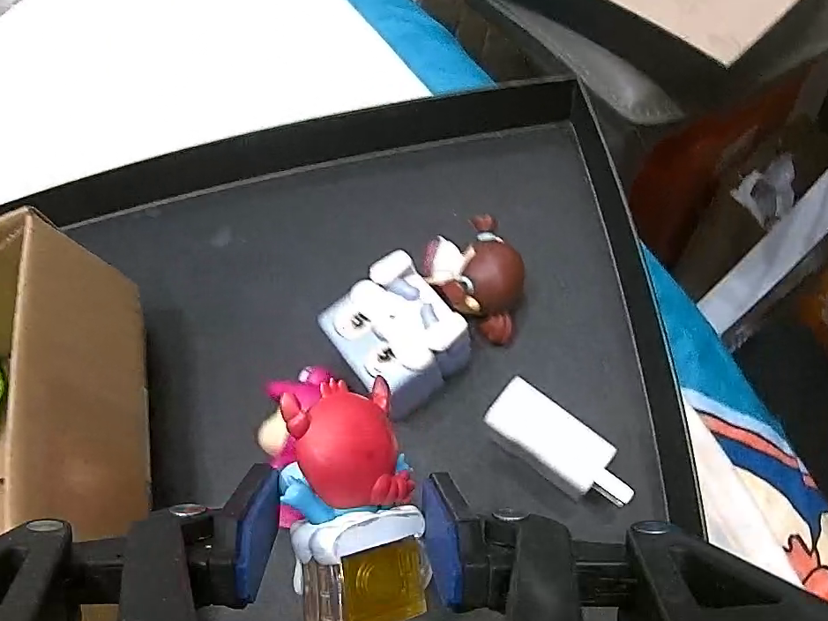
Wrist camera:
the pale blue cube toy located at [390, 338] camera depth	254 mm.
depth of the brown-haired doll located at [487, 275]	267 mm.
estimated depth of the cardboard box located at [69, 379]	232 mm.
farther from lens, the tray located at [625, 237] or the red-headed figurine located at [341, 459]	The tray.
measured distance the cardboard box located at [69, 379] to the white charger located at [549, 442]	180 mm.
